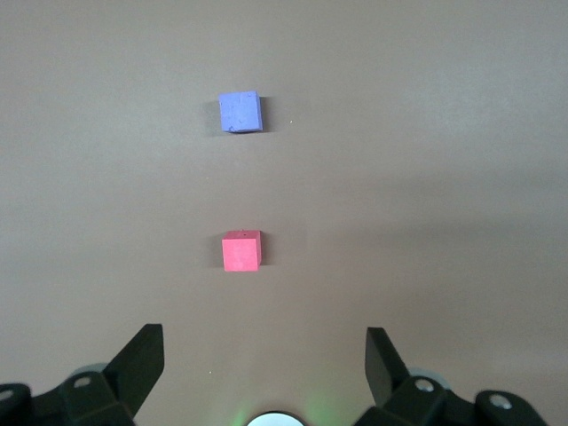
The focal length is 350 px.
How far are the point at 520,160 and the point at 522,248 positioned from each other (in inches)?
6.59

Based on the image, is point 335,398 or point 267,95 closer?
point 267,95

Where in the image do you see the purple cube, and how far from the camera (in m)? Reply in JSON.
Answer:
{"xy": [240, 112], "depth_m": 0.554}

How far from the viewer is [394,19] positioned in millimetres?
572

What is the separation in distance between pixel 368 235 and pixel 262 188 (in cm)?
21.8

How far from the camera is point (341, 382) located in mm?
710

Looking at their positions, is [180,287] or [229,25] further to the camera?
[180,287]

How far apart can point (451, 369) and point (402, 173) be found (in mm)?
418

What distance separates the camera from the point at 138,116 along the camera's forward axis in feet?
2.019

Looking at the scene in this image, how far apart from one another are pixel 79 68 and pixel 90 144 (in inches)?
5.15

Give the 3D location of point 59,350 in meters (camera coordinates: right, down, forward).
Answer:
(-0.477, 0.279, 0.714)

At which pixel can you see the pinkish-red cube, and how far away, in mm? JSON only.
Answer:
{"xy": [241, 251], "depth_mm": 602}

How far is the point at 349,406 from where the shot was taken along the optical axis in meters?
0.721

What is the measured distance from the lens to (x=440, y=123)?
0.604 metres

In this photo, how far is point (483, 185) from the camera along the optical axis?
623mm

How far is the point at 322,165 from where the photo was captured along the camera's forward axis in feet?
2.047

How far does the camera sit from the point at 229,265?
1.996 ft

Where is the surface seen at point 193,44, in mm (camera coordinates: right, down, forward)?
(-160, -296, 589)

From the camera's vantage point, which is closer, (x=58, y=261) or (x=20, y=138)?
(x=20, y=138)
